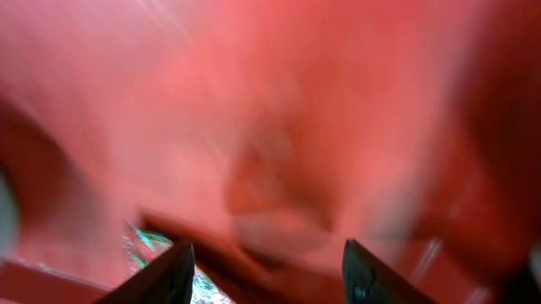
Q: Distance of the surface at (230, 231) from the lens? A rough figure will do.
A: 11 cm
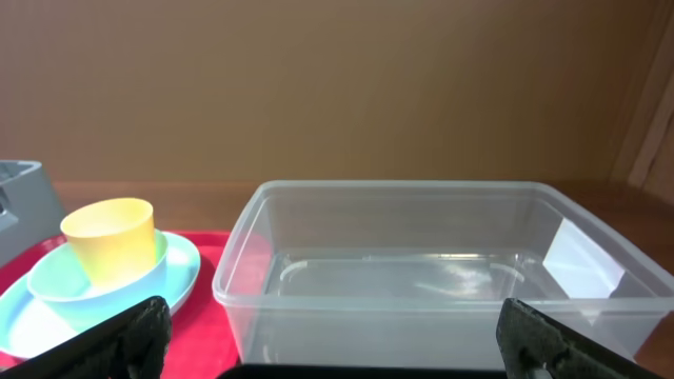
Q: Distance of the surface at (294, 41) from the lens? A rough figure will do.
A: 53 cm
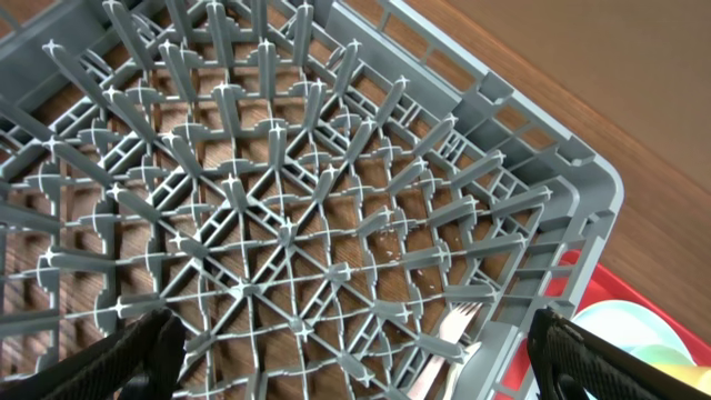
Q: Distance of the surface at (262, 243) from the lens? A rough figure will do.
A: 32 cm
